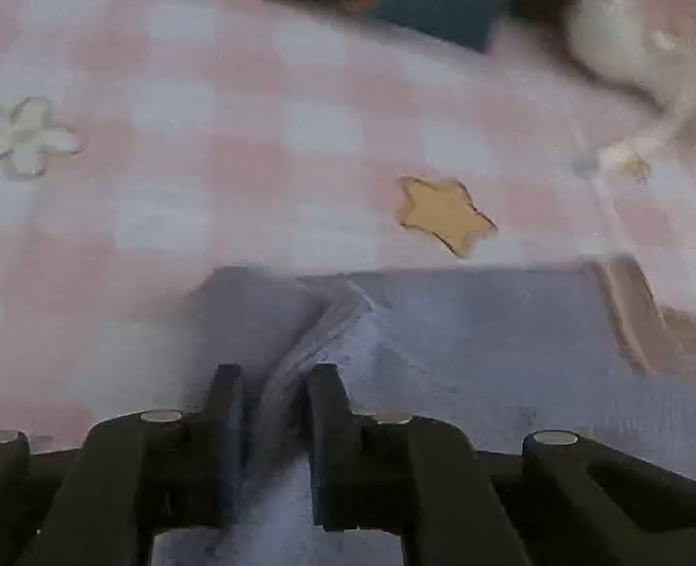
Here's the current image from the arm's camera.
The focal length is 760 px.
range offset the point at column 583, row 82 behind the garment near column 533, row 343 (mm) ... 127
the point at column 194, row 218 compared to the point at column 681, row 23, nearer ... point at column 194, row 218
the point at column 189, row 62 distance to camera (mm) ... 259
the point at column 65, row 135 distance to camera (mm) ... 219
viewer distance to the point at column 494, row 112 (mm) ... 293
